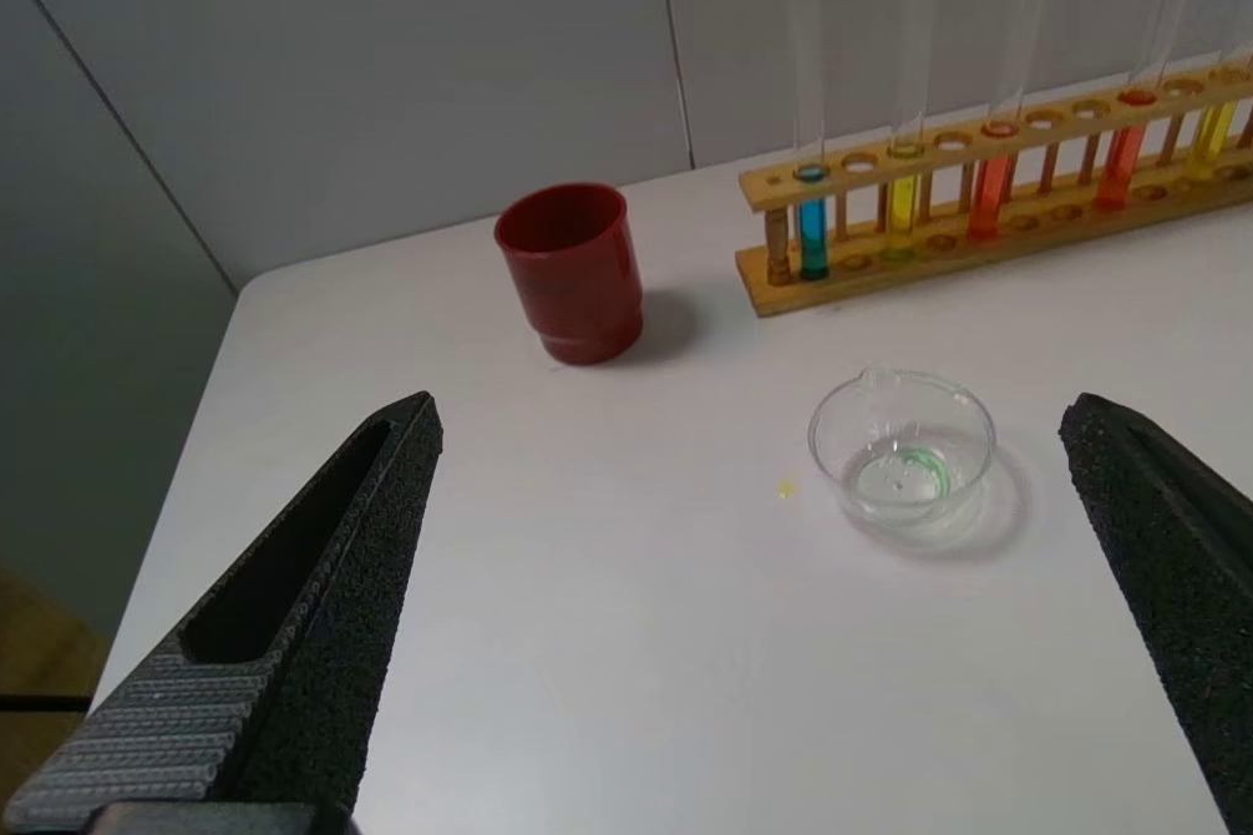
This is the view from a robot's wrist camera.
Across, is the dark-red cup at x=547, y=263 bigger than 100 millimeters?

no

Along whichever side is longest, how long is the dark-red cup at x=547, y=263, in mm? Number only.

115

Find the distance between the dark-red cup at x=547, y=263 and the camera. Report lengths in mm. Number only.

463

